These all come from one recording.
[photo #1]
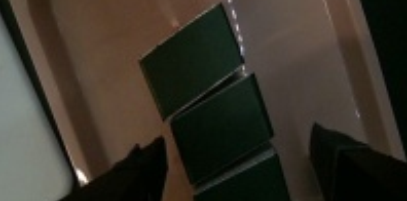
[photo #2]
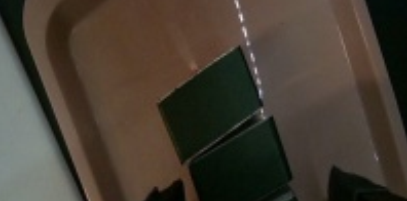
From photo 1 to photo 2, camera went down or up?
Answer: up
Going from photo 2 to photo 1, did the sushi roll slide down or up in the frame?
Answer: up
